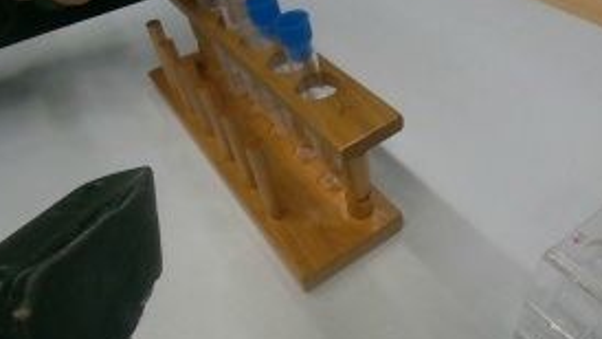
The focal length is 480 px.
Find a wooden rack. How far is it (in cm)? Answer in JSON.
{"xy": [286, 144], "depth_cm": 31.5}
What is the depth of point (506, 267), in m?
0.254
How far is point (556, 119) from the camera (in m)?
0.330
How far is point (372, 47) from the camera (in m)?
0.413
